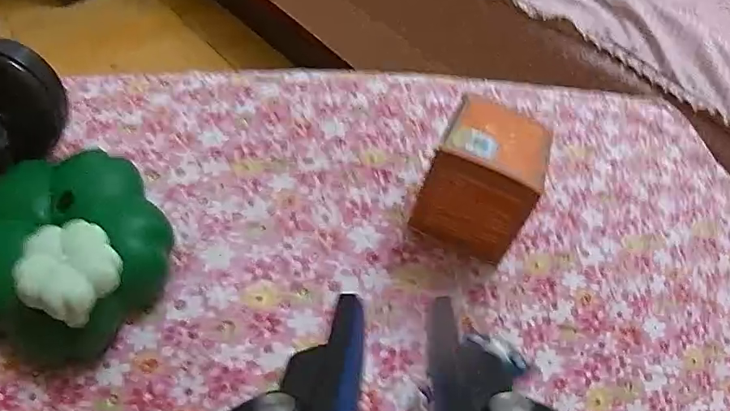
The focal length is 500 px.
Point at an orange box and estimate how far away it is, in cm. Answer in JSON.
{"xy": [483, 185], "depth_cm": 18.6}
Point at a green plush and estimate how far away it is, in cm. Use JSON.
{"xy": [100, 189], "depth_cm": 16.7}
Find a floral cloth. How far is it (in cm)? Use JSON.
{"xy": [650, 299], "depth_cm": 21.5}
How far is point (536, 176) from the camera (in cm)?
18.5
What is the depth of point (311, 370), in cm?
8.7
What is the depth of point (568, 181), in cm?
26.4
